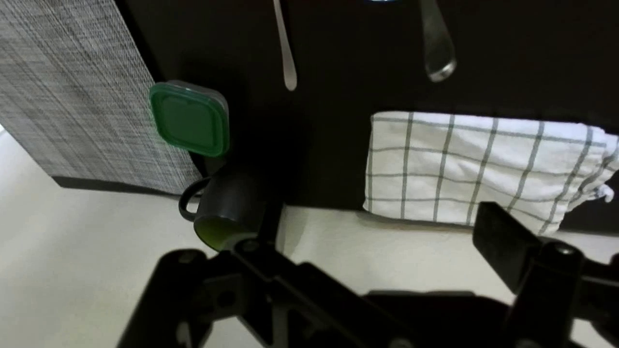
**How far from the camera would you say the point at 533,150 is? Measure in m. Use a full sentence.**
The camera is separated from the point at 533,150 by 0.334 metres.

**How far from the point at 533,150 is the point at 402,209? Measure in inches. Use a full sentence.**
The Euclidean distance from the point at 402,209 to the point at 533,150 measures 6.0 inches.

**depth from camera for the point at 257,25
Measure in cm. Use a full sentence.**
The range from the camera to the point at 257,25 is 33.4 centimetres.

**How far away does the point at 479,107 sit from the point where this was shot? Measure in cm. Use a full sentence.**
From where the picture was taken, the point at 479,107 is about 33.9 centimetres away.

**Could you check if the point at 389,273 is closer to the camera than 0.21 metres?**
No.

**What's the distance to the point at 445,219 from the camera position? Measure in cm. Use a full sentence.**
The point at 445,219 has a depth from the camera of 43.7 centimetres.

